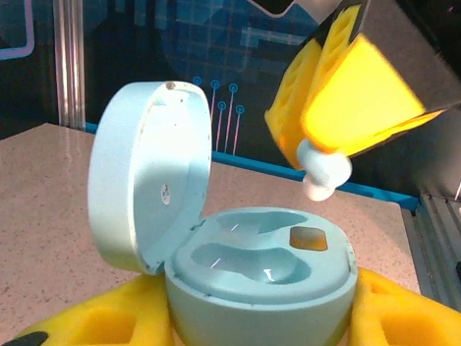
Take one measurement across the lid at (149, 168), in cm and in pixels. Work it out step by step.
True size ≈ 3.6 cm
Endpoints: (138, 272), (159, 81)
Size in the image = √((159 − 138)² + (272 − 81)²) = 192 px
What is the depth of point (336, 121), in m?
0.127
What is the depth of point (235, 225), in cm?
9.2
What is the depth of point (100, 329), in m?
0.069
